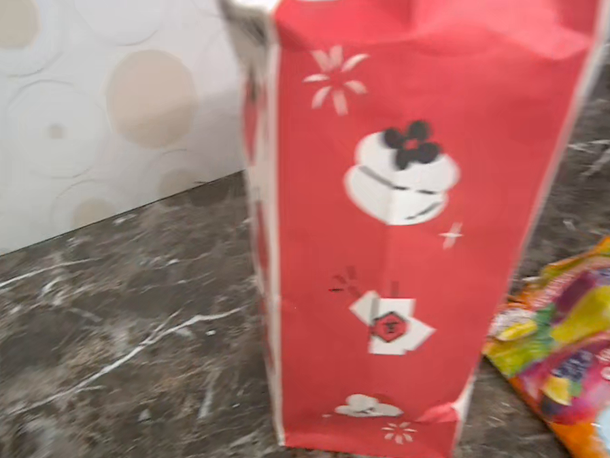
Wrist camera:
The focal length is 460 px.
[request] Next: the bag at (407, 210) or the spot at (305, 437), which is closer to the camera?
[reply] The bag at (407, 210)
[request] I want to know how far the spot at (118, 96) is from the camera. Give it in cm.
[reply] 50.8 centimetres
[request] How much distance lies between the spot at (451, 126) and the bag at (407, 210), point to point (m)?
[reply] 0.034 metres
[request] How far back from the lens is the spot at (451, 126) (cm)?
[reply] 16.5 centimetres
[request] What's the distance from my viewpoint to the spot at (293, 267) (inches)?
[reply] 8.4 inches
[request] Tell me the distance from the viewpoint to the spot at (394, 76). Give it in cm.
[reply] 15.9 centimetres
